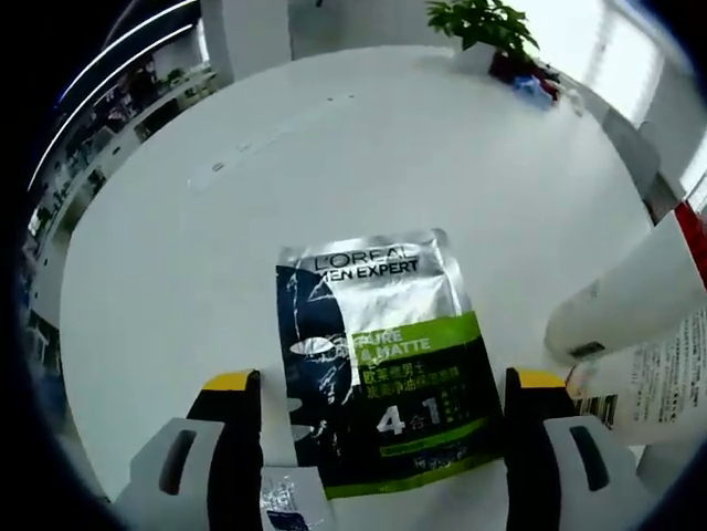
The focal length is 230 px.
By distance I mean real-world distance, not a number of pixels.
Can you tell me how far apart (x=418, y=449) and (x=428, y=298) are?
0.295 ft

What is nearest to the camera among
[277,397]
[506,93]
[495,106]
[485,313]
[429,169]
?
[277,397]

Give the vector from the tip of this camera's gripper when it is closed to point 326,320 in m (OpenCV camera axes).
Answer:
(-0.026, -0.023, 0.006)

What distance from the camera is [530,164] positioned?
0.228 m

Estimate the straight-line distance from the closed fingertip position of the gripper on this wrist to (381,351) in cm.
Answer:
1.0

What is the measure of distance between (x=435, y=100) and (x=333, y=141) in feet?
0.735

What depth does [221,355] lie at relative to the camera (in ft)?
0.385

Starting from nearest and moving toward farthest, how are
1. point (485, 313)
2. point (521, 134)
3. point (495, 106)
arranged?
point (485, 313) < point (521, 134) < point (495, 106)

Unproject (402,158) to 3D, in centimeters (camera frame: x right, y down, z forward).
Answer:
(2.6, -11.1, 20.7)

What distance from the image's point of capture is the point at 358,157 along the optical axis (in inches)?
8.11

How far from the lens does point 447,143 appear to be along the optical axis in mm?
229

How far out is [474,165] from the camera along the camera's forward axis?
0.211m

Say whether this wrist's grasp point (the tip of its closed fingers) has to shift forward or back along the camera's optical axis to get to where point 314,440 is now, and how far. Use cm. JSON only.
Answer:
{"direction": "back", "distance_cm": 2.7}

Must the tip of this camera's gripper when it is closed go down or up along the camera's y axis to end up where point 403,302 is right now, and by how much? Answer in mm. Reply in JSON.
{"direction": "up", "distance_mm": 33}

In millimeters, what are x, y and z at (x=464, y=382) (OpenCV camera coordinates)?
(49, 61, 115)

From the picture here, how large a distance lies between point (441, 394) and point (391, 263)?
86 millimetres

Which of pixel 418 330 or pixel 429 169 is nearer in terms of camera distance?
pixel 418 330

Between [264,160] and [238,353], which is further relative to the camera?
[264,160]

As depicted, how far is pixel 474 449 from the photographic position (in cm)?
9.4

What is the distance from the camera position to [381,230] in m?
0.163

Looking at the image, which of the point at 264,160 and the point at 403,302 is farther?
the point at 264,160

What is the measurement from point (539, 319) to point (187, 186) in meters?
0.371

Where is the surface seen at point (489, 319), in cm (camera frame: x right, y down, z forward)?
(7.2, 2.9, 13.4)

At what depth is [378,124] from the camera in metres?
0.244

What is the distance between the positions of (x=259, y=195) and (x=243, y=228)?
3.8cm

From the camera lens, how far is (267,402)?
10.7 cm

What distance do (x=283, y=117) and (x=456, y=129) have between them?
241 millimetres
